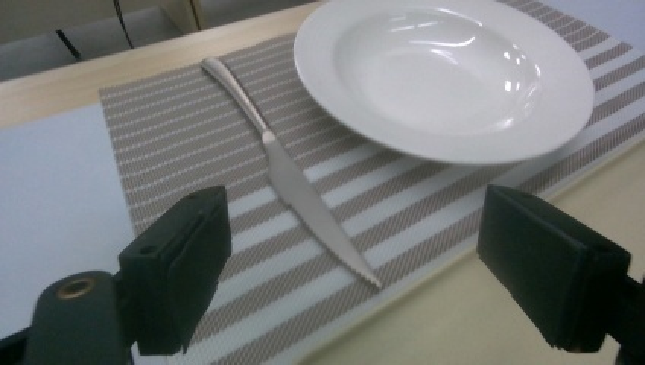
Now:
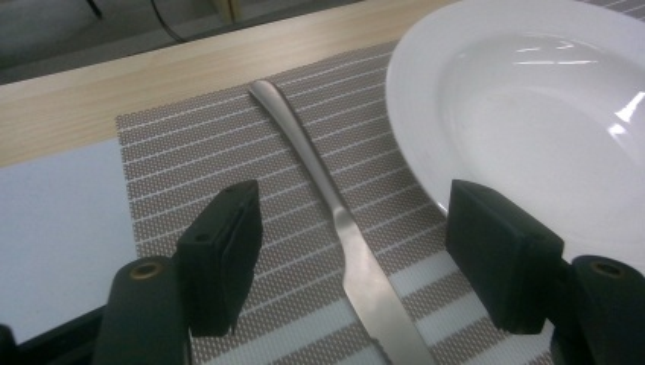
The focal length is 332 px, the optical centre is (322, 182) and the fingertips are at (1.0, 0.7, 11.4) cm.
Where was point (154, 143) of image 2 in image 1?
[130, 104]
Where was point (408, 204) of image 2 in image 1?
[319, 127]
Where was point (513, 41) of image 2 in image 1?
[385, 15]
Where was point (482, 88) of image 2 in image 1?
[370, 52]
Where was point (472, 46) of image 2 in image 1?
[357, 24]
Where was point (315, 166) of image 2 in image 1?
[251, 109]
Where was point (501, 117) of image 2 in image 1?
[385, 69]
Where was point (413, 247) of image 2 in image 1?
[322, 151]
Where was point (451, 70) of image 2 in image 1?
[343, 40]
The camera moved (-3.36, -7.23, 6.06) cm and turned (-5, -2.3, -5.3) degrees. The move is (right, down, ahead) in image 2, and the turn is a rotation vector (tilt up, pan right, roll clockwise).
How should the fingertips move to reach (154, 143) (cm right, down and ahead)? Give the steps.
Match in image 1: (130, 104)
Lens distortion: small
Corrected for the turn = (130, 104) rotated by (5, 2.3, 5.3) degrees = (152, 58)
Parallax in y = 58 − 143 = -85 px
Pixels from centre = 58 − 182 = -124 px
Depth = (focal length × move down − pixels from centre × move ahead) / parallax = (332 × (-7.23) − (-124) × 6.06) / (-85) = (-2400.36 − (-751.44)) / (-85) = -1648.92 / (-85) = 19.4 cm
Right of the camera = (x − centre x) × depth / focal length = (154 − 322) × 19.4 / 332 = -9.8 cm
Down from the camera = (y − centre y) × depth / focal length = (143 − 182) × 19.4 / 332 = -2.3 cm
Offset = (right, down, depth) − fingertips = (-9.8, -2.3, 19.4) − (1.0, 0.7, 11.4) = (-10.8, -3.0, 8.0) cm
If I closed now, would that point be between the fingertips? no
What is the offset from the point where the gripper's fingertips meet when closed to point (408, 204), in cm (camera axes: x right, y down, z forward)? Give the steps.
Match in image 1: (319, 127)
Lens distortion: small
Corrected for the turn = (319, 127) rotated by (5, 2.3, 5.3) degrees = (339, 97)
Parallax in y = 97 − 204 = -107 px
Pixels from centre = 97 − 182 = -85 px
Depth = (focal length × move down − pixels from centre × move ahead) / parallax = (332 × (-7.23) − (-85) × 6.06) / (-107) = (-2400.36 − (-515.1)) / (-107) = -1885.26 / (-107) = 17.6 cm
Right of the camera = (x − centre x) × depth / focal length = (408 − 322) × 17.6 / 332 = 4.6 cm
Down from the camera = (y − centre y) × depth / focal length = (204 − 182) × 17.6 / 332 = 1.2 cm
Offset = (right, down, depth) − fingertips = (4.6, 1.2, 17.6) − (1.0, 0.7, 11.4) = (3.6, 0.5, 6.2) cm
If I closed now, would that point be between the fingertips? no
